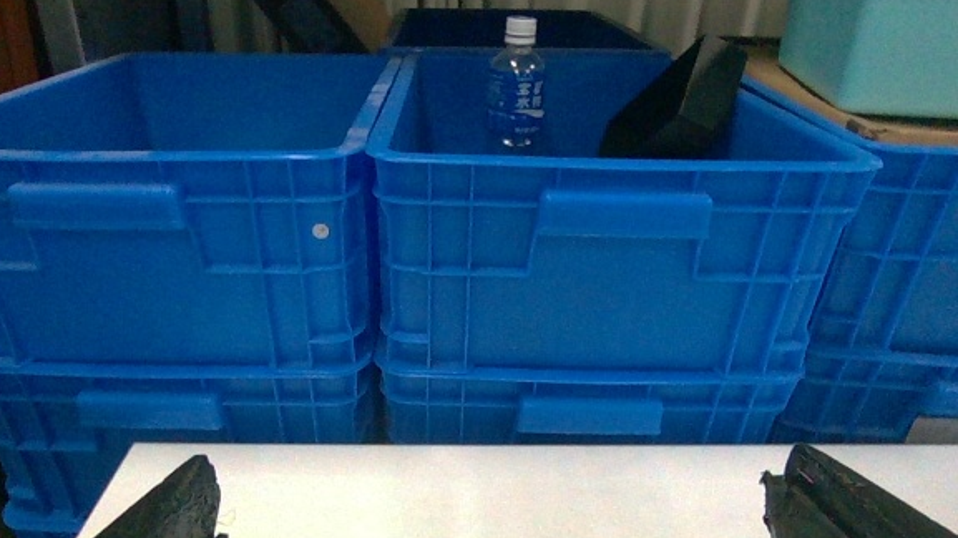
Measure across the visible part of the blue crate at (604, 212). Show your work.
Actual size ≈ 29.6 cm
Endpoints: (381, 209), (851, 216)
Apparent size = √((851 − 381)² + (216 − 209)²) = 470 px
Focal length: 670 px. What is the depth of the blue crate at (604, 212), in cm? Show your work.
Depth = focal length × actual size ÷ apparent size = 670 × 29.6 ÷ 470 = 42.2 cm
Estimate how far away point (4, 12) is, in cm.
71.7
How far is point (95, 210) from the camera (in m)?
0.400
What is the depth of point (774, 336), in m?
0.460
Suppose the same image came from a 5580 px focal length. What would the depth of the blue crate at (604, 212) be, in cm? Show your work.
Depth = focal length × actual size ÷ apparent size = 5580 × 29.6 ÷ 470 = 351.4 cm
